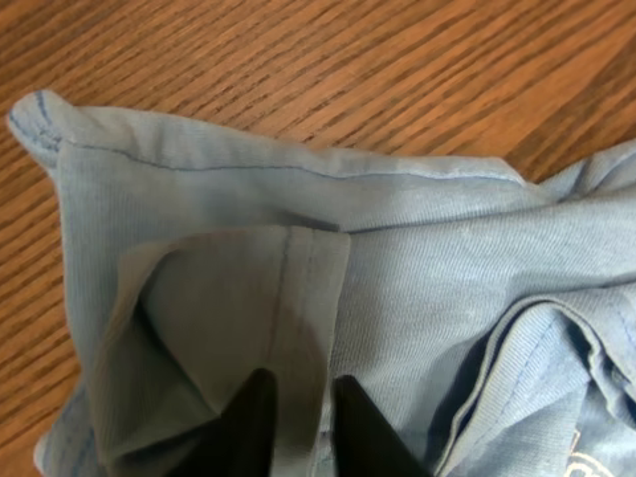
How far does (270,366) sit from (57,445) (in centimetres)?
6.2

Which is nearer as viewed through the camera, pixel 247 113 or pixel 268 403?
pixel 268 403

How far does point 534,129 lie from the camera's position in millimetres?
125

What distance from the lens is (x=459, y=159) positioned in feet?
0.39

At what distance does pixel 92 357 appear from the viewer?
0.353 feet

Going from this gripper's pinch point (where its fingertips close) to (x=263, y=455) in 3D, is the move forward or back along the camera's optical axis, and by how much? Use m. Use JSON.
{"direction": "back", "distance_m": 0.017}

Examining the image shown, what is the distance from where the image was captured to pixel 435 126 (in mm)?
123

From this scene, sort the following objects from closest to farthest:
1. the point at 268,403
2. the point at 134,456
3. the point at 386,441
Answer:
1. the point at 386,441
2. the point at 268,403
3. the point at 134,456

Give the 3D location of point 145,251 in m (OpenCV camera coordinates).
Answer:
(-0.043, 0.003, 0.105)

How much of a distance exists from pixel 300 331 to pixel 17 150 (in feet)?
0.30

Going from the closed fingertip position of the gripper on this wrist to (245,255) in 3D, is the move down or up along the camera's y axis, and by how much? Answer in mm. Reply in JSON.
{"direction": "up", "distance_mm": 30}

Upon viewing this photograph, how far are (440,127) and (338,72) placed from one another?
0.107 feet

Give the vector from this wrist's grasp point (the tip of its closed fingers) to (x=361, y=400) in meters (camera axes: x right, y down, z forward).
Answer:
(0.011, -0.005, -0.018)

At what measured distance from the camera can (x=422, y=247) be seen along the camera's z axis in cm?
11.3

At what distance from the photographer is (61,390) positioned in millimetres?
117

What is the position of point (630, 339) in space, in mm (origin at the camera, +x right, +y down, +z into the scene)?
(77, 25, 107)

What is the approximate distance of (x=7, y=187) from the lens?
11.4 cm

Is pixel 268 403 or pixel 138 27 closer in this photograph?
pixel 268 403

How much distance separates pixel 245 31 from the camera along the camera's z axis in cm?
11.8

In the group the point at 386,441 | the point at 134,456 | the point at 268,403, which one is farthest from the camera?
the point at 134,456

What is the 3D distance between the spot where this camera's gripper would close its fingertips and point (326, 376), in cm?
1.5

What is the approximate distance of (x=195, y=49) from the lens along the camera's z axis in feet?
0.38

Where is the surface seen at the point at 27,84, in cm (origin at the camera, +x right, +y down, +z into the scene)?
(-7.9, -4.2, 11.4)

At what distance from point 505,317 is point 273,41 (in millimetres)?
96

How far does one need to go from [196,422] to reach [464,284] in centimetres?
7.6

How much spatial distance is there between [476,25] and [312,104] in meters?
0.05

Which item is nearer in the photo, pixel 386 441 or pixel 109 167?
pixel 386 441
